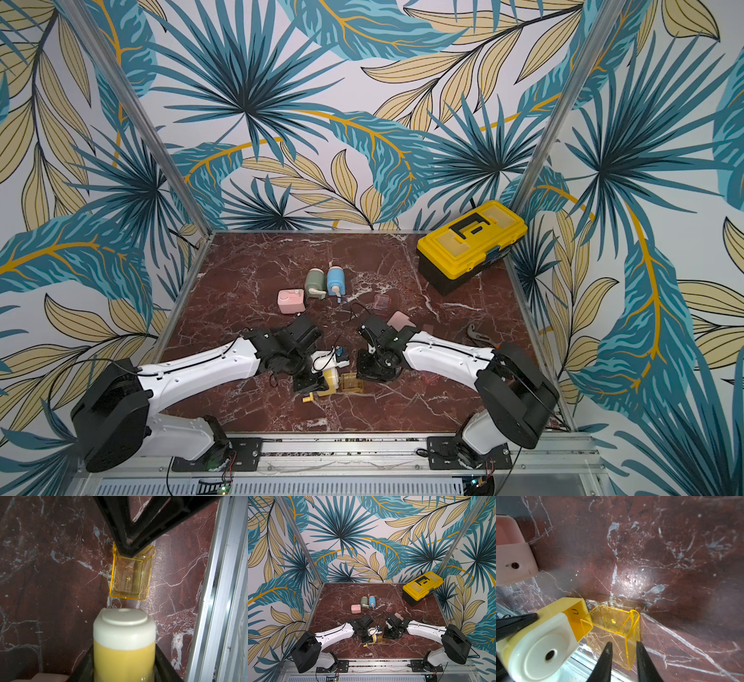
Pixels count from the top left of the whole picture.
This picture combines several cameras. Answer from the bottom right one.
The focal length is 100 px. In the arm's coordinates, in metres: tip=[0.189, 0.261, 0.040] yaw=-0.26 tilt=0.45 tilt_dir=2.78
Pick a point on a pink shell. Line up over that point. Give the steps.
Pink shell: pixel (504, 560)
Where the gripper would land: (624, 647)
Gap right in the picture ≈ -0.164 m
Gap up in the picture ≈ 0.060 m
Picture right, in the arm's axes = (cos(yaw), sin(yaw)) = (cos(-0.26), sin(-0.26)) = (0.966, -0.257)
Picture up, in the arm's axes = (-sin(yaw), cos(yaw)) = (0.257, 0.966)
Move = gap right · picture right + gap up · picture up = -0.164 · (0.966, -0.257) + 0.060 · (0.257, 0.966) = (-0.143, 0.100) m
Target = tip + move = (0.189, 0.261) + (-0.143, 0.100) = (0.046, 0.361) m
Length of the move = √((-0.143)² + 0.100²) = 0.174 m
Lined up to begin with (within 0.02 m)? 0.174 ≥ 0.02, so no
